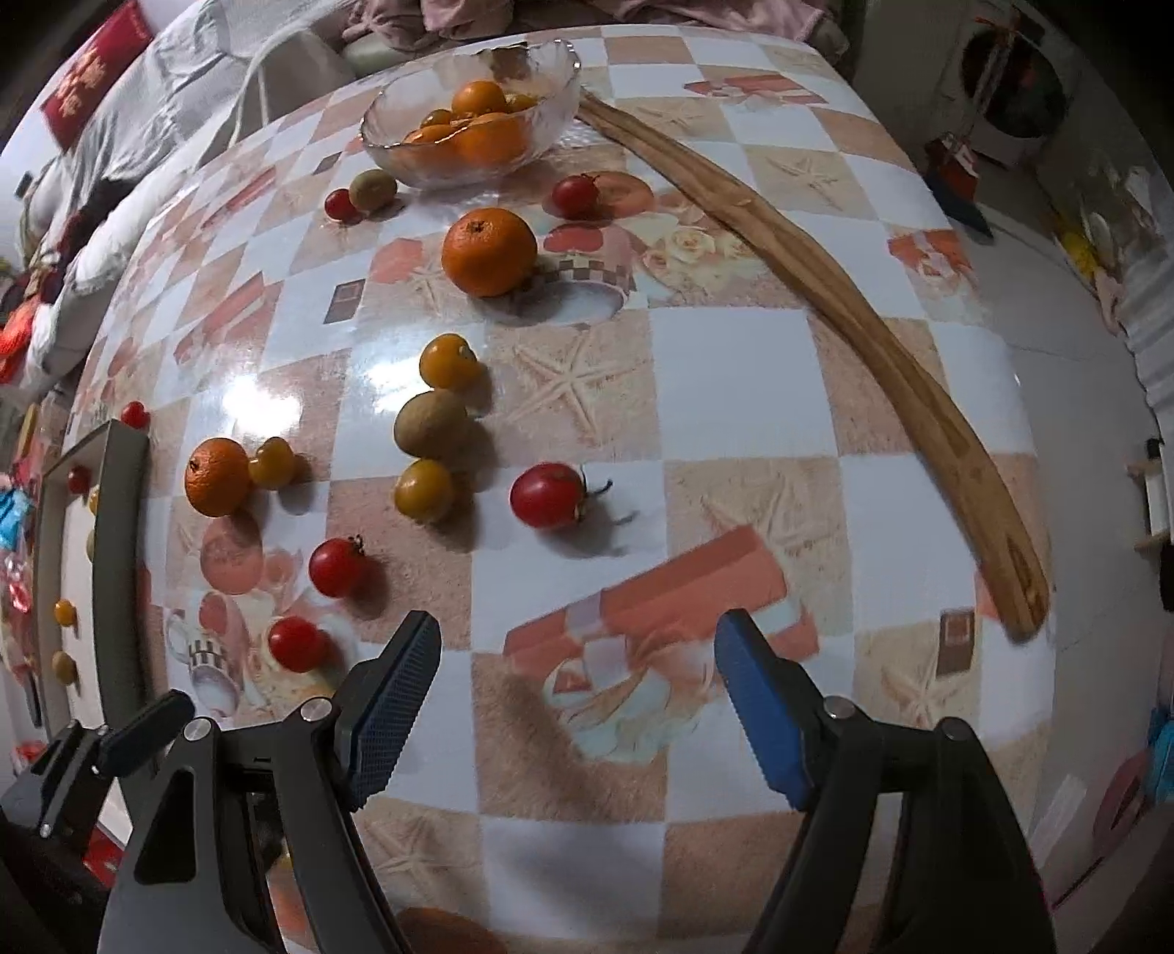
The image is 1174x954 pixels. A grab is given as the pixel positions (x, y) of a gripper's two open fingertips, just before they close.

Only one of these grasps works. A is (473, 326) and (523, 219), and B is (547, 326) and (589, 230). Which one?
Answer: A

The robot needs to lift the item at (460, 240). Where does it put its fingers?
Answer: [[429, 297], [561, 241]]

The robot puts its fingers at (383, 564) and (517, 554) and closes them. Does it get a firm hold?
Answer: No

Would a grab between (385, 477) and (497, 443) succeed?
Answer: Yes

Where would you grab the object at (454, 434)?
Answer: [[382, 469], [501, 458]]

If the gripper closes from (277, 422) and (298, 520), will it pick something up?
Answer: Yes

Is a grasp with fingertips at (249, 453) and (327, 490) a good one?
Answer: No

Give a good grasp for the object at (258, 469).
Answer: [[272, 539], [299, 402]]

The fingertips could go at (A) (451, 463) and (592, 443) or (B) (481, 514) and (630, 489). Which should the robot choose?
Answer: B

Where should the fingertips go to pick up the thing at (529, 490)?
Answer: [[553, 441], [553, 564]]

